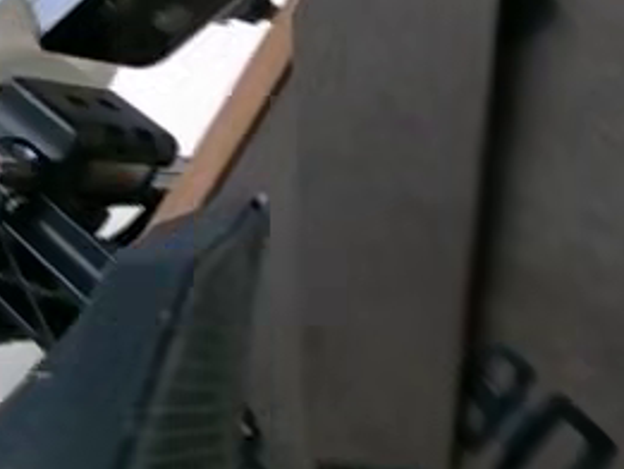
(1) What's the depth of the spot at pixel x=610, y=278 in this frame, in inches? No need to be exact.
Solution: 6 in, roughly.
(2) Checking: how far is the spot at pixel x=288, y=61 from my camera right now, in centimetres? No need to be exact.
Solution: It's about 20 cm away.
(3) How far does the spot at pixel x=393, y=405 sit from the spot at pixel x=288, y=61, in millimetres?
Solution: About 74 mm apart.
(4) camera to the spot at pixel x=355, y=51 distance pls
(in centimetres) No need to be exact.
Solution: 18 cm, roughly.
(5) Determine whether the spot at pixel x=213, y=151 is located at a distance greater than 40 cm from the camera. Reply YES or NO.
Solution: NO
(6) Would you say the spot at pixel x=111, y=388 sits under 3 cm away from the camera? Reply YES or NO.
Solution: NO
